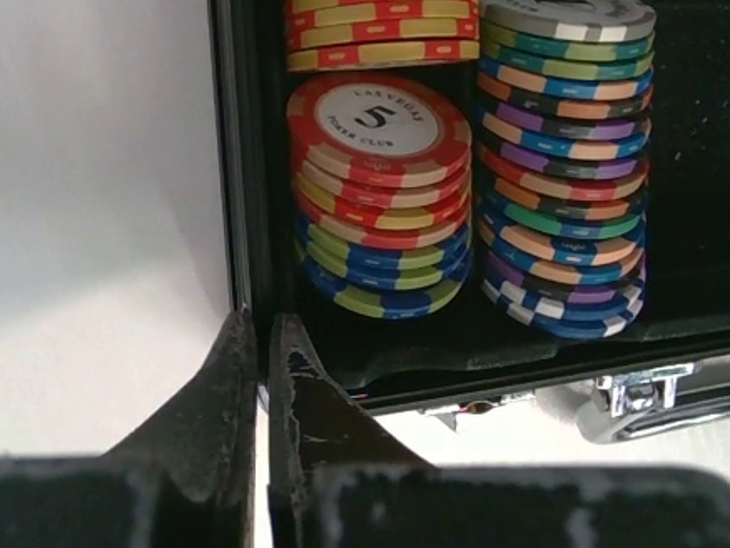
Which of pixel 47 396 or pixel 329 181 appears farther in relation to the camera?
pixel 47 396

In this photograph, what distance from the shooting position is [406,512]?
0.109 ft

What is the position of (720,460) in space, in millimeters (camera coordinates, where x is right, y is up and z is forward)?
(111, -59, 245)

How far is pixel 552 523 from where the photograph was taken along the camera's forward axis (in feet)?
0.111

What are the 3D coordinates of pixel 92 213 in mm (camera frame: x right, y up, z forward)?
(-63, 14, 160)

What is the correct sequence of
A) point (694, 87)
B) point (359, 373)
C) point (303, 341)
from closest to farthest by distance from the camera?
point (303, 341) < point (359, 373) < point (694, 87)

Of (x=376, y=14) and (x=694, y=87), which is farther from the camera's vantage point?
(x=694, y=87)

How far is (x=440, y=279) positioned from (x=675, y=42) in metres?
0.100

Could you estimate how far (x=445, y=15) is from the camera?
0.138m

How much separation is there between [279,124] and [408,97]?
0.028 metres

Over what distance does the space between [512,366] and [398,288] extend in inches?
1.71

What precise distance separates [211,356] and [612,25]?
0.332ft

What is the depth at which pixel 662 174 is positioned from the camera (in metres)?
0.202

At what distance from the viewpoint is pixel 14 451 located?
164mm

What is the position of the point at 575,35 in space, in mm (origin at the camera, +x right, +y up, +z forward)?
(41, 47, 146)

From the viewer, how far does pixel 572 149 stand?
0.153 metres

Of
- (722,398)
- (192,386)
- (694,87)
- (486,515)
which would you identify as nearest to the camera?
(486,515)

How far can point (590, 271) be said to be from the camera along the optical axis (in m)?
0.159

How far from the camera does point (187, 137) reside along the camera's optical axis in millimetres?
164

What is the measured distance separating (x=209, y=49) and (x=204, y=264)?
0.051 m

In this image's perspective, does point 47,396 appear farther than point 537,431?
No

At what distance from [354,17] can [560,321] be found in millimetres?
78

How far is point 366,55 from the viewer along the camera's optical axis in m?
0.137
